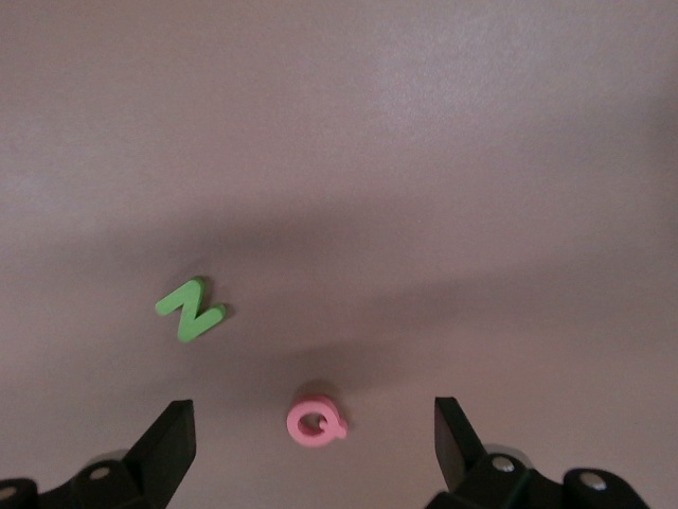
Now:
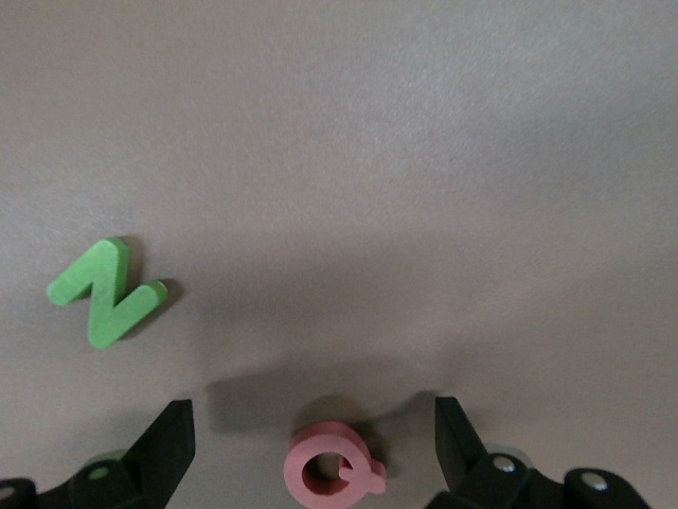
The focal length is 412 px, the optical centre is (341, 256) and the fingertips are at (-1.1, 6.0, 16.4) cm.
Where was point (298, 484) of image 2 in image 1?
[295, 429]
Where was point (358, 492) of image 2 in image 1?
[330, 436]
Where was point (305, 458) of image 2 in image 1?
[299, 415]
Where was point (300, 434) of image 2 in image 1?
[298, 399]
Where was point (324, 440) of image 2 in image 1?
[311, 404]
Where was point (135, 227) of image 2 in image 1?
[210, 271]
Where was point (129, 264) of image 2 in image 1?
[205, 293]
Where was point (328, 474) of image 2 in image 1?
[313, 424]
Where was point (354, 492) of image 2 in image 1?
[327, 436]
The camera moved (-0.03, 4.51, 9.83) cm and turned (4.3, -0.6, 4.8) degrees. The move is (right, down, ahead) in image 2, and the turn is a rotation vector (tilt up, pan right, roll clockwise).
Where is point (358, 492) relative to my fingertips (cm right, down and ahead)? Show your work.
In image 1: (330, 436)
Lens distortion: small
Corrected for the turn = (330, 436) rotated by (-4.3, 0.6, -4.8) degrees = (351, 474)
Parallax in y = 474 − 492 = -18 px
Pixels from centre = 474 − 256 = 218 px
Depth = (focal length × move down − pixels from centre × move ahead) ÷ parallax = (412 × 4.51 − 218 × 9.83) ÷ (-18) = (1858.12 − 2142.94) ÷ (-18) = -284.82 ÷ (-18) = 15.8 cm
Right of the camera ≈ 0.7 cm
Down from the camera ≈ 9.2 cm
From the fingertips = (right, down, depth) − fingertips = (0.7, 9.2, 15.8) − (-1.1, 6.0, 16.4) = (1.8, 3.2, -0.6) cm
Between the fingers? no
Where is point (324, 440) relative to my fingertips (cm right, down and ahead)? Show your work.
In image 1: (311, 404)
Lens distortion: small
Corrected for the turn = (311, 404) rotated by (-4.3, 0.6, -4.8) degrees = (329, 442)
Parallax in x = 329 − 324 = 5 px, too small to triangulate
Depth ≈ 14.5 cm
Right of the camera = (x − centre x) × depth ÷ focal length = (324 − 341) × 14.5 ÷ 412 = -0.6 cm
Down from the camera = (y − centre y) × depth ÷ focal length = (440 − 256) × 14.5 ÷ 412 = 6.5 cm
From the fingertips = (right, down, depth) − fingertips = (-0.6, 6.5, 14.5) − (-1.1, 6.0, 16.4) = (0.5, 0.5, -1.9) cm
Between the fingers? yes
